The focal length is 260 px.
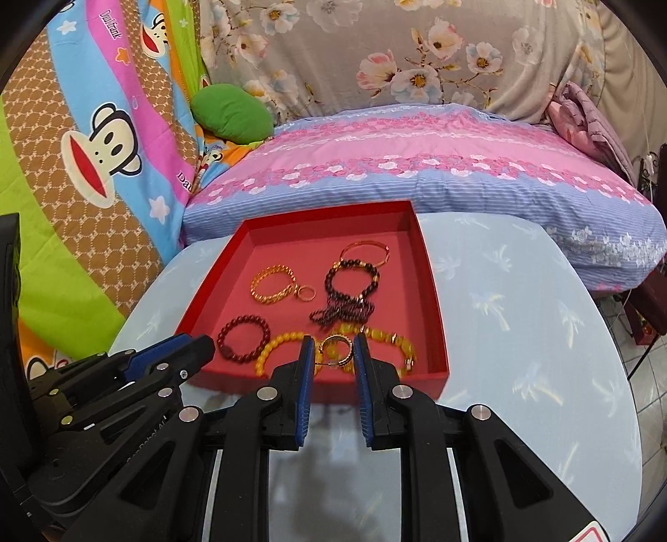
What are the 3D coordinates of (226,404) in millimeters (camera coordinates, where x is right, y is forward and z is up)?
(-100, 205, -114)

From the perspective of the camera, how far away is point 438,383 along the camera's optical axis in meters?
0.148

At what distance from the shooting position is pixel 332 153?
57.2 cm

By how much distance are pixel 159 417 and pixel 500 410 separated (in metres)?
0.217

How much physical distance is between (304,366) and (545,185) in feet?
1.671

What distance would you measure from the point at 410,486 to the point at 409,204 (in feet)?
1.012

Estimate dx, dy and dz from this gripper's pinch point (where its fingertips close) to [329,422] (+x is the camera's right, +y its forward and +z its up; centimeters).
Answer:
(-0.6, 5.2, -7.5)

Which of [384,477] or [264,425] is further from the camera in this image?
[384,477]

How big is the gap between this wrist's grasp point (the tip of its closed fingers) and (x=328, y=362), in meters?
0.098

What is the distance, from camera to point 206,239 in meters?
0.500

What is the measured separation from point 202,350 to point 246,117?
2.988ft

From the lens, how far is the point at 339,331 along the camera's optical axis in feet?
0.788

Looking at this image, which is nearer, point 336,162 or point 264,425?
point 264,425

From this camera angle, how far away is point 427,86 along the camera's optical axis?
2.659 feet

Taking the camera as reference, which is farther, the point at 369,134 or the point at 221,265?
the point at 369,134

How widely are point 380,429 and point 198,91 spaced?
3.546ft

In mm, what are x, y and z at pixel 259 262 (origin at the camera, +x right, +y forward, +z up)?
(-106, 356, 26)

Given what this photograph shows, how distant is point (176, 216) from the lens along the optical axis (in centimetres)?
47.2

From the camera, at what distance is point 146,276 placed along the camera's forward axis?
0.381m

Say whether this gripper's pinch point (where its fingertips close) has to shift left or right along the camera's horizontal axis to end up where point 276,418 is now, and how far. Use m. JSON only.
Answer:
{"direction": "left", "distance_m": 0.019}

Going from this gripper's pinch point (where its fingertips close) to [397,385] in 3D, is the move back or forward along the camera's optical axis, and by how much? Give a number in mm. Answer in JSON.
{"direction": "back", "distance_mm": 45}

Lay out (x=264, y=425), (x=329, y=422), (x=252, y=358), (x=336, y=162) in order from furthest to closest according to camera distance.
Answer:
1. (x=336, y=162)
2. (x=252, y=358)
3. (x=329, y=422)
4. (x=264, y=425)

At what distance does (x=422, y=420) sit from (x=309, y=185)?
0.434 meters

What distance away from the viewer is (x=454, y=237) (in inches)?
12.36

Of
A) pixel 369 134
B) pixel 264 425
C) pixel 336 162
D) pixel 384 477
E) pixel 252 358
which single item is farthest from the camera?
pixel 369 134

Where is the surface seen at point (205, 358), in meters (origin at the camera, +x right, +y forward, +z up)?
(-0.080, 0.140, -0.048)

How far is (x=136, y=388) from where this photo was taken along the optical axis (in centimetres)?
7.6
